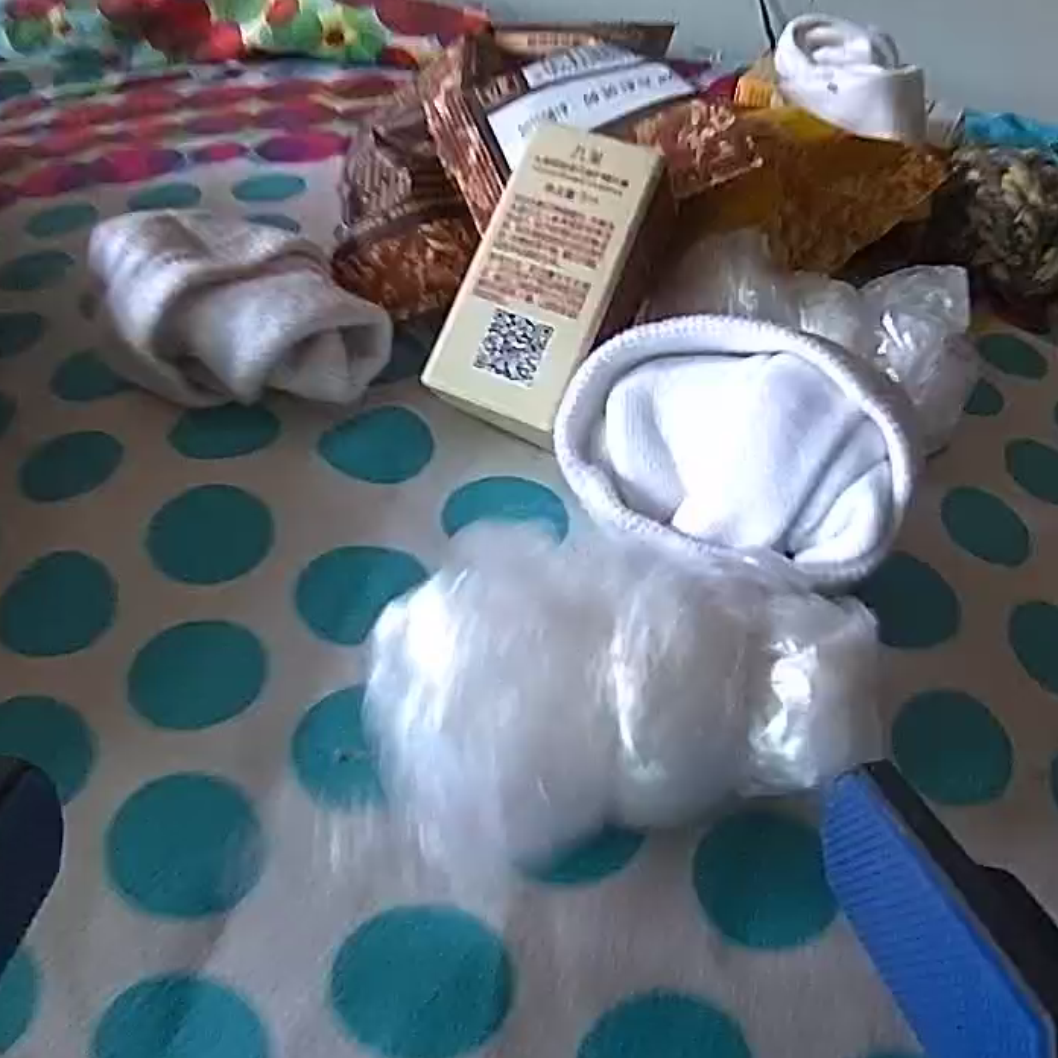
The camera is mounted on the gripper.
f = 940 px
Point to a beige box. 544,280
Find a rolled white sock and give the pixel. 733,455
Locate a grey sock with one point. 233,303
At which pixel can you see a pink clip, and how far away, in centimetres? I can't spot any pink clip.
